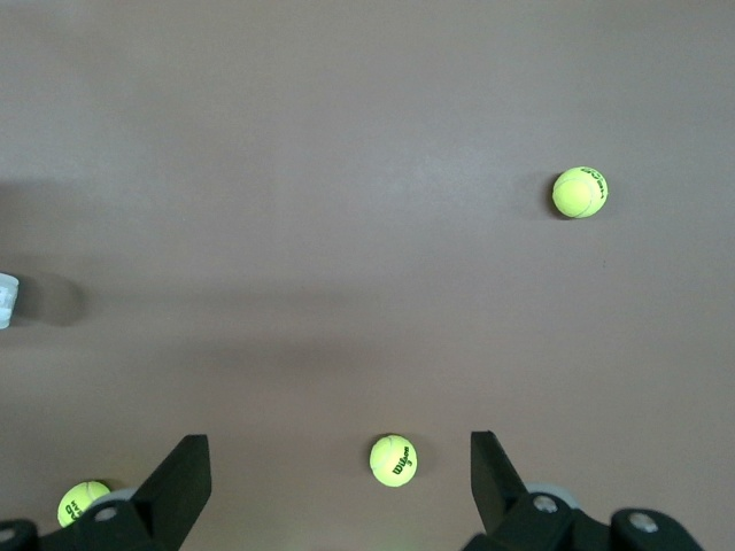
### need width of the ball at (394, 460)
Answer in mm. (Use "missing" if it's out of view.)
Around 68 millimetres.

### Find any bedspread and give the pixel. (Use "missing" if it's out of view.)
missing

